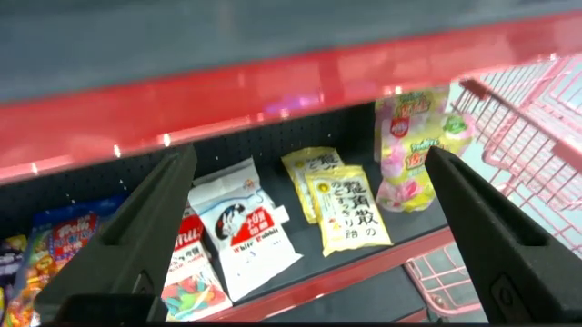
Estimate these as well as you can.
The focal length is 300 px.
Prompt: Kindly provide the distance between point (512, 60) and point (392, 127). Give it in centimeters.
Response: 26.6

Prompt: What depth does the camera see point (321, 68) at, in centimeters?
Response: 20.5

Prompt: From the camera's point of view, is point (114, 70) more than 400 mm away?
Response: no

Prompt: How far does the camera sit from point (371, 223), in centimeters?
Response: 57.6

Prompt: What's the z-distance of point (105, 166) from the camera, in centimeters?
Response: 55.3

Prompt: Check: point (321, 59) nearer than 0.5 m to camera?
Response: yes

